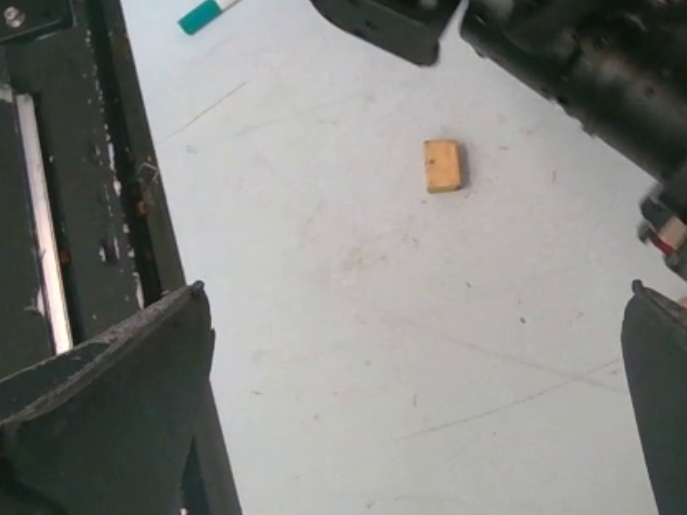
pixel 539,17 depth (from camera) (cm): 24
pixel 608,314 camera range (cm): 41
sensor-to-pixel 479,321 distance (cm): 43
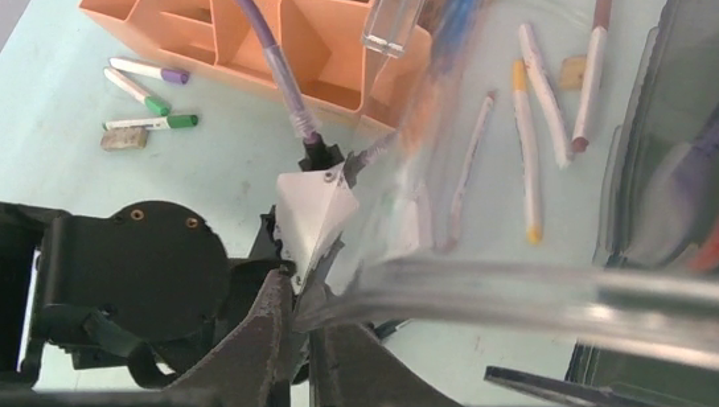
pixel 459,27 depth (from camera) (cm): 47
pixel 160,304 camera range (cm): 23
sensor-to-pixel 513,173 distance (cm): 41
